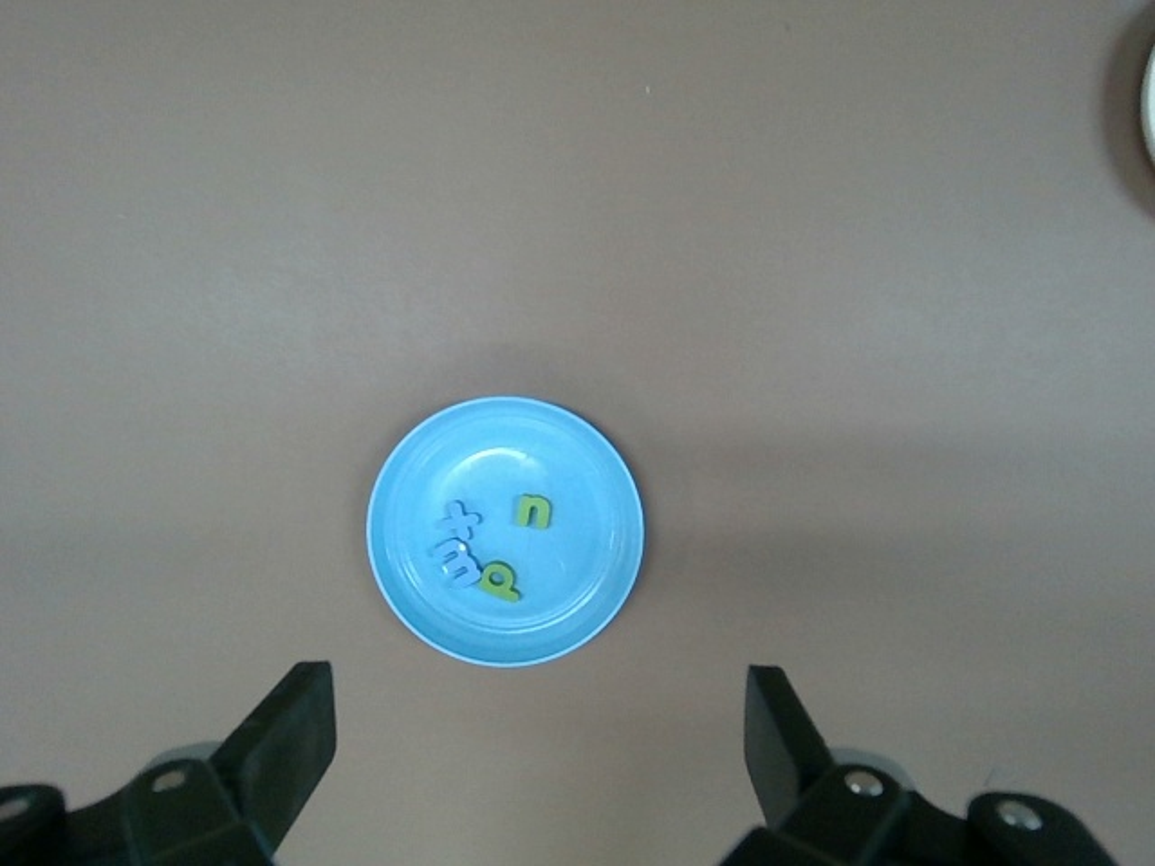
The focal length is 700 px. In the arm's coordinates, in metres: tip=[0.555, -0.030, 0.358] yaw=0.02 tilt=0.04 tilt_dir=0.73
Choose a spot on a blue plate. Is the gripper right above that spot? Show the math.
Blue plate: pixel (508, 531)
Going straight down, the gripper lands at: (554, 495)
Gap right in the image ≈ -0.036 m
Gap up in the image ≈ -0.026 m
Image right, in the arm's axes = (cos(yaw), sin(yaw)) = (cos(0.02), sin(0.02)) = (1.000, 0.020)
Image up, in the arm's axes = (-sin(yaw), cos(yaw)) = (-0.020, 1.000)
Move = gap right · image right + gap up · image up = -0.036 · (1.000, 0.020) + (-0.026) · (-0.020, 1.000) = (-0.035, -0.027) m
Goal = tip + move = (0.555, -0.030) + (-0.035, -0.027) = (0.520, -0.057) m
Length of the move = √((-0.035)² + (-0.027)²) = 0.044 m
Lined up (within 0.02 m)? 0.044 ≥ 0.02, so no
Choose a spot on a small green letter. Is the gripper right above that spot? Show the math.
Small green letter: pixel (535, 509)
Going straight down, the gripper lands at: (554, 495)
Gap right in the image ≈ -0.015 m
Gap up in the image ≈ -0.010 m
Image right, in the arm's axes = (cos(yaw), sin(yaw)) = (cos(0.02), sin(0.02)) = (1.000, 0.020)
Image up, in the arm's axes = (-sin(yaw), cos(yaw)) = (-0.020, 1.000)
Move = gap right · image right + gap up · image up = -0.015 · (1.000, 0.020) + (-0.010) · (-0.020, 1.000) = (-0.015, -0.010) m
Goal = tip + move = (0.555, -0.030) + (-0.015, -0.010) = (0.540, -0.040) m
Length of the move = √((-0.015)² + (-0.010)²) = 0.018 m
Lined up (within 0.02 m)? 0.018 < 0.02, so yes
